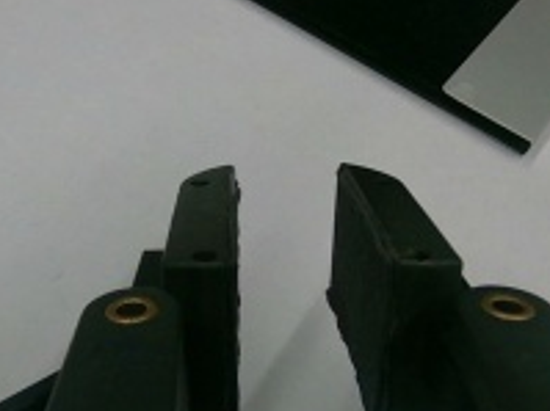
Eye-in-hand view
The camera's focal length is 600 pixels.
[INFO] lens-to-pixel (504, 393) distance (centimeters): 6.3
[INFO] Euclidean distance pixel (382, 202) to pixel (76, 313) (centimeters): 7.7
[INFO] pixel (413, 128) → pixel (241, 34) length (centimeters): 6.0
